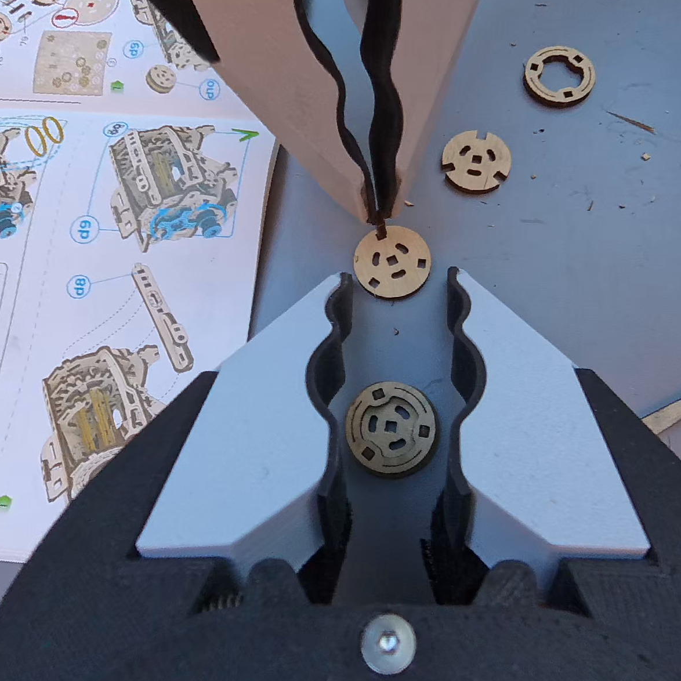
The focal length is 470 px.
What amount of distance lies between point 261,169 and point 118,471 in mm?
118

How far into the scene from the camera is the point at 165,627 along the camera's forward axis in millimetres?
60

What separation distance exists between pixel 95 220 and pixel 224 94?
6.5 centimetres

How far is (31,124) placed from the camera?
188mm

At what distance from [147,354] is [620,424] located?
0.14m

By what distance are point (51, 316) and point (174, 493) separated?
120 mm

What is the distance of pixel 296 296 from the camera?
15.8 centimetres

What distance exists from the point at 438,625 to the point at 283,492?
0.03 metres

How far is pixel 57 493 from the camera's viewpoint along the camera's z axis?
155mm

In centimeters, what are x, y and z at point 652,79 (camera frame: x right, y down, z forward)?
(11.6, -9.7, 15.5)

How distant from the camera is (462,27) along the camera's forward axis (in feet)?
0.33

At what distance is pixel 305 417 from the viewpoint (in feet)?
0.28

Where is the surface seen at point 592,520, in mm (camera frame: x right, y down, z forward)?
(36, 26, 63)

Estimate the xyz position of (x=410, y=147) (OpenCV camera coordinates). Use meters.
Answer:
(0.019, -0.052, 0.121)

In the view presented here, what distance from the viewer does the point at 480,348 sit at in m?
0.10

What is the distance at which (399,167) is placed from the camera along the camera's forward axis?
12.5 cm

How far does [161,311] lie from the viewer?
0.16 metres
